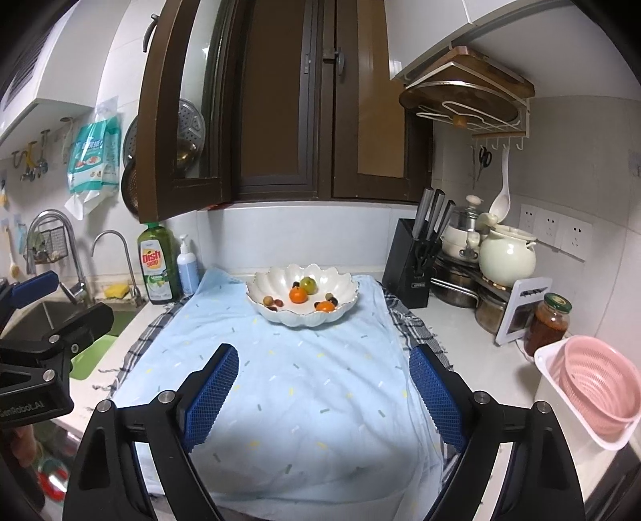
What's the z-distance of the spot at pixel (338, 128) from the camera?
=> 67.3cm.
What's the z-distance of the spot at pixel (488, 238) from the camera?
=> 48.6cm.
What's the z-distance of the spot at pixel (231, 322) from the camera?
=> 55.2cm.
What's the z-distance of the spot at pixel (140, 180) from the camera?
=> 35.4cm.
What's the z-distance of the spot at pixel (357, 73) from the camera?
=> 60.2cm.
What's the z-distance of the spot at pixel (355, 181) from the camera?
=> 74.8cm.
